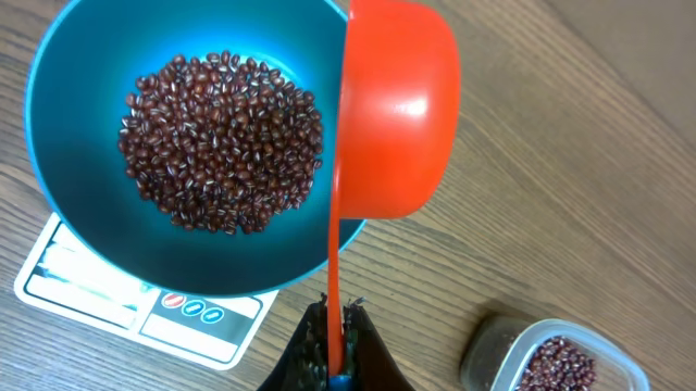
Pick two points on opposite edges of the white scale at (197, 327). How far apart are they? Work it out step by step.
Real size: about 15.0 cm
Edge pixels: (30, 255), (253, 333)
Size in pixels = sqrt((253 - 30)^2 + (333 - 255)^2) = 236 px
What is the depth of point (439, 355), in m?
0.330
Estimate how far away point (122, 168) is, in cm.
20.0
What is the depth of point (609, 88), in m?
0.375
